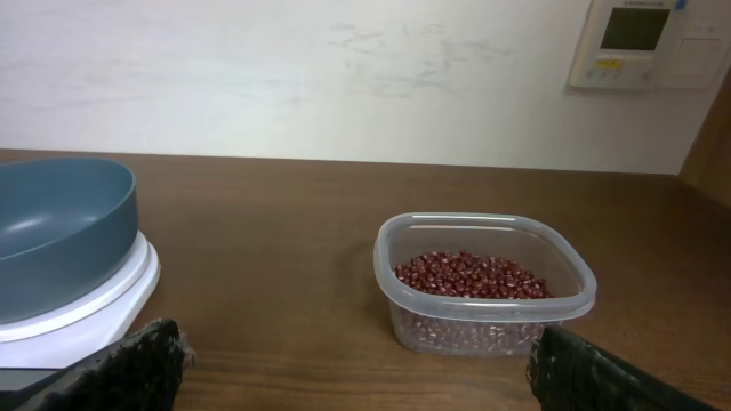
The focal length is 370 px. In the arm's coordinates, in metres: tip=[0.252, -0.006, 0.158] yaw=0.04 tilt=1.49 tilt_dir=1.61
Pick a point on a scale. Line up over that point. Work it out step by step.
Scale: at (49, 340)
Going straight down, the gripper lands: below the picture
Offset right in the picture ≈ -0.221 m
Offset up in the picture ≈ 0.114 m
Picture right, in the arm's axes = (cos(yaw), sin(yaw)) = (cos(0.04), sin(0.04)) = (0.999, 0.040)
Picture up, in the arm's axes = (-sin(yaw), cos(yaw)) = (-0.040, 0.999)
Move = offset right × picture right + offset up × picture up = -0.221 × (0.999, 0.040) + 0.114 × (-0.040, 0.999) = (-0.225, 0.105) m
Goal = tip + move = (0.252, -0.006) + (-0.225, 0.105) = (0.027, 0.099) m
Distance to move = √((-0.225)² + 0.105²) = 0.248 m
Already lined up (within 0.02 m)? 0.248 ≥ 0.02, so no
